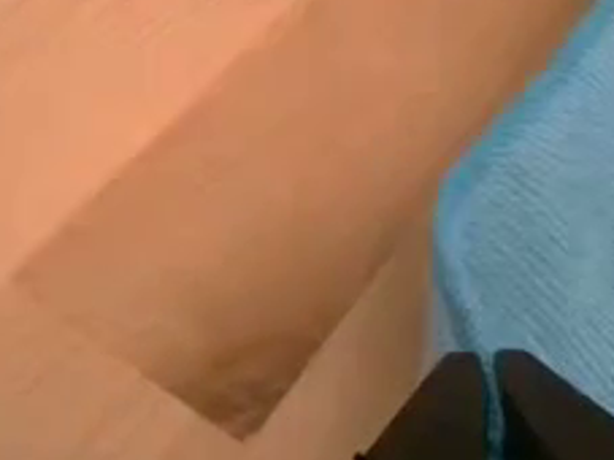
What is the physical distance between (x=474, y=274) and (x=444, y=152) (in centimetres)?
2.9

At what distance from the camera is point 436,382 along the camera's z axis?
0.306 feet

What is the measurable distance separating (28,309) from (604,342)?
101mm

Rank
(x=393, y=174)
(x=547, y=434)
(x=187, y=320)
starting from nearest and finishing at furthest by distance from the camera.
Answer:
(x=547, y=434) → (x=187, y=320) → (x=393, y=174)

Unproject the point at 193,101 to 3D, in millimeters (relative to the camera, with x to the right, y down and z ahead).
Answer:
(-21, -24, 169)

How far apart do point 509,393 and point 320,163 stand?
0.282 ft

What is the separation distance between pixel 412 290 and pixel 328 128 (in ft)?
0.120

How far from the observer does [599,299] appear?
16.4 centimetres

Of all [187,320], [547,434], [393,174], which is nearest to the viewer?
[547,434]

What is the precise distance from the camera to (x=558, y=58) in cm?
18.8

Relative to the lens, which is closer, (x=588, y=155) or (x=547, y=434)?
(x=547, y=434)

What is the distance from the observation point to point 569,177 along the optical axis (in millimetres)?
174

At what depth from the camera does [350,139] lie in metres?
0.172

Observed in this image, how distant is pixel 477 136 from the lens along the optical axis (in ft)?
0.585

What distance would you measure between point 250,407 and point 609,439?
0.251 feet

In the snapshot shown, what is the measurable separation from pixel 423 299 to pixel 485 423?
76 millimetres

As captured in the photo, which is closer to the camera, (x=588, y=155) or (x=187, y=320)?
(x=187, y=320)

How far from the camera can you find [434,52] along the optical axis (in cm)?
18.7

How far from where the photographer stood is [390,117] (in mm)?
177

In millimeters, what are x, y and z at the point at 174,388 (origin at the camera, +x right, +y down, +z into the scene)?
(-21, 25, 143)

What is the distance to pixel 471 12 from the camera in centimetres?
19.5

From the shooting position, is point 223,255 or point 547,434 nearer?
point 547,434

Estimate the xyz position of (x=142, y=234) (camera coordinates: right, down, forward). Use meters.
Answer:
(-0.028, 0.001, 0.154)
